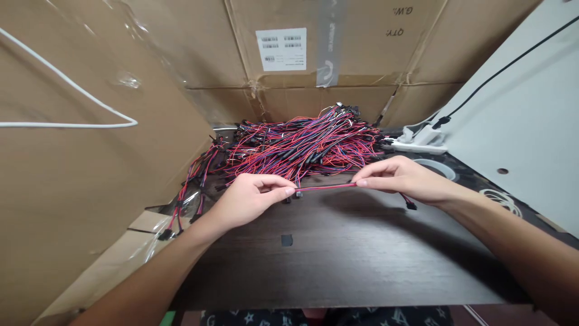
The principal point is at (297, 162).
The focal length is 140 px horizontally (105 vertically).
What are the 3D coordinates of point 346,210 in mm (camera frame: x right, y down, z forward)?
(90, 118, 261)

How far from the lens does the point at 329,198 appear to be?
0.929ft

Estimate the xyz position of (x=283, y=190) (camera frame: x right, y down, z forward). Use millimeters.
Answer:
(-19, 51, 196)

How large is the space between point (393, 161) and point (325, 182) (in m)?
0.152

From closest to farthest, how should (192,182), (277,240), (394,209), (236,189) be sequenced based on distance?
(236,189) < (277,240) < (394,209) < (192,182)

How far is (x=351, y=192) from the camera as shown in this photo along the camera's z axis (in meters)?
0.292

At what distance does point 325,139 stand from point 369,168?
5.26 inches

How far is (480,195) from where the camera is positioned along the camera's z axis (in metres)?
0.155

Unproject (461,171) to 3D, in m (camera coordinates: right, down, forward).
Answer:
(0.349, 0.027, 0.303)

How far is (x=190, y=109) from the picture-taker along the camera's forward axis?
364mm

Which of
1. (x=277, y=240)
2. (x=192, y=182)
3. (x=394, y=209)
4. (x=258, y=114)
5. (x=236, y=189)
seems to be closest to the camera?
(x=236, y=189)

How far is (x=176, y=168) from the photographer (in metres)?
0.309

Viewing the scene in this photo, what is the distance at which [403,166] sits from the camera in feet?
0.606

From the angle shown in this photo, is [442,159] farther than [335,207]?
Yes

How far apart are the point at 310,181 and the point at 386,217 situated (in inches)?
6.31

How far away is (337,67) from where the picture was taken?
0.313 m

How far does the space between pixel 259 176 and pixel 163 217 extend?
0.233m

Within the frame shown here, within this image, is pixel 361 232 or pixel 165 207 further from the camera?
pixel 165 207

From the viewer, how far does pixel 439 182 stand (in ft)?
0.533

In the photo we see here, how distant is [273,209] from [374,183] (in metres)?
0.186

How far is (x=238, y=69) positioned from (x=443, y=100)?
54.6 cm

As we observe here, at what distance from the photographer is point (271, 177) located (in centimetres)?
19.2

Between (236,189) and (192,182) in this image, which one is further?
(192,182)
